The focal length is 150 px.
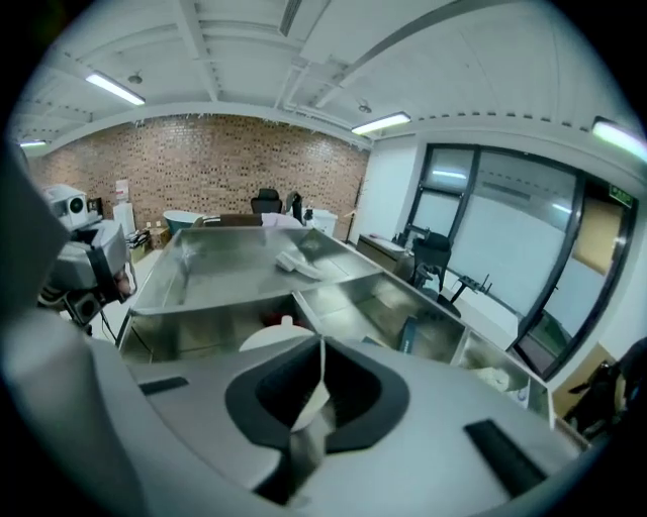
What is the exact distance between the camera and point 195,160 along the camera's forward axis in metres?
2.10

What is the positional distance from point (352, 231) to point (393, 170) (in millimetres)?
1777

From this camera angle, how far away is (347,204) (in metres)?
3.64

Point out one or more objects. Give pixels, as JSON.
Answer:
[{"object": "mug", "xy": [265, 338]}]

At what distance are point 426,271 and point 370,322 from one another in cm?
142.3

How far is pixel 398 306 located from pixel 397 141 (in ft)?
11.12

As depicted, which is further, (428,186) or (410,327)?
(428,186)

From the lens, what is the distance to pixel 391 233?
2776 mm

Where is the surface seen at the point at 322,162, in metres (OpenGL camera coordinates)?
(0.002, 2.052, -2.971)

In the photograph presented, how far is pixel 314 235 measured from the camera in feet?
1.90

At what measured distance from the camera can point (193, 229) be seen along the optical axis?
36.1 cm

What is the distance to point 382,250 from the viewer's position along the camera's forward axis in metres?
1.86

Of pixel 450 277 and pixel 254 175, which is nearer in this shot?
pixel 450 277

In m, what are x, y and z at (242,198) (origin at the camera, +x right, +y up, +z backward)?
(-1.648, 1.205, -2.794)

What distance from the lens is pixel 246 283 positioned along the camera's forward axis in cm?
34.5

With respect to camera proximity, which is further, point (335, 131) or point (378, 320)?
point (335, 131)

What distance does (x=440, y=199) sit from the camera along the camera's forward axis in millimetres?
2097

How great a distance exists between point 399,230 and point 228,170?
351.3 centimetres
